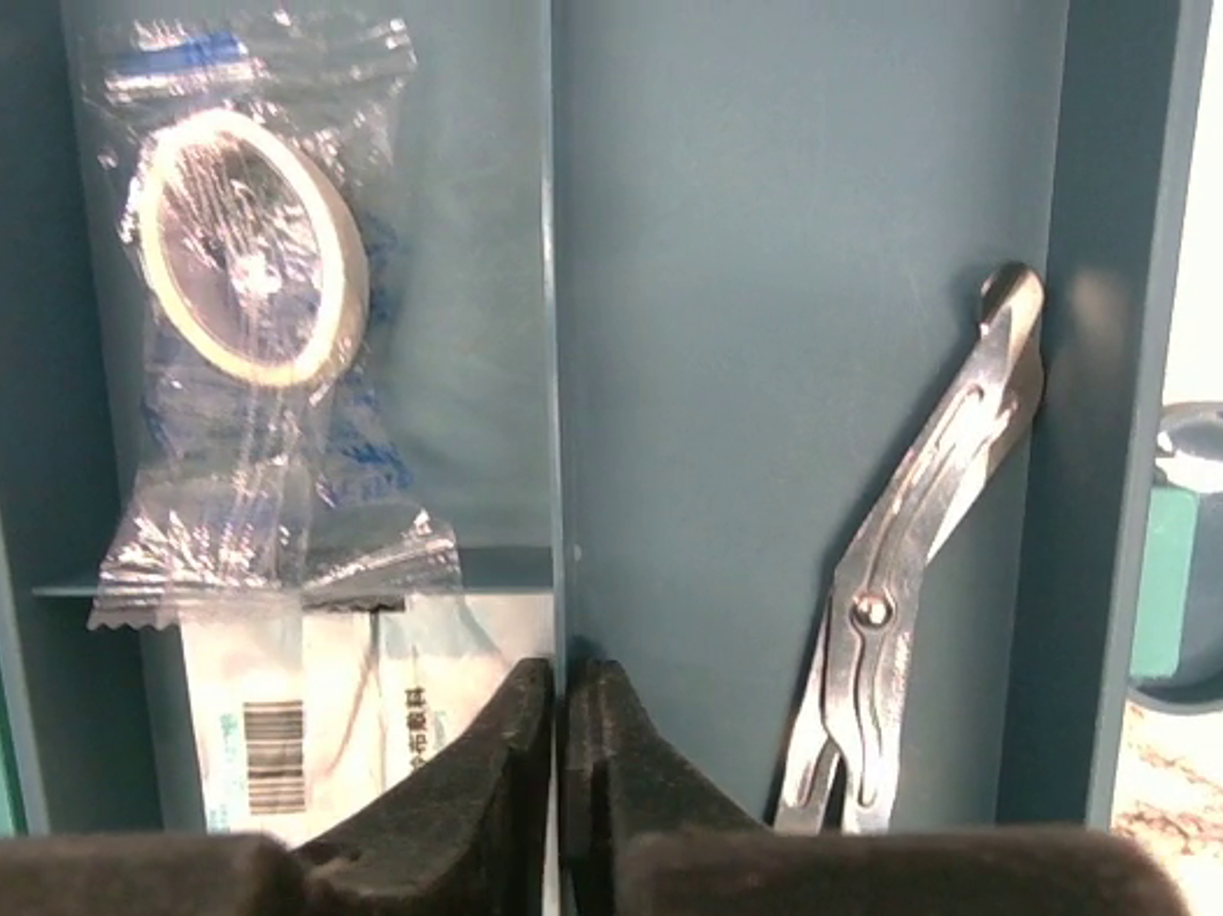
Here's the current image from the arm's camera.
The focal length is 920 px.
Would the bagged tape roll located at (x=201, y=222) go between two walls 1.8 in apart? yep
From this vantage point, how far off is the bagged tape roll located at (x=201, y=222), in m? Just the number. 0.13
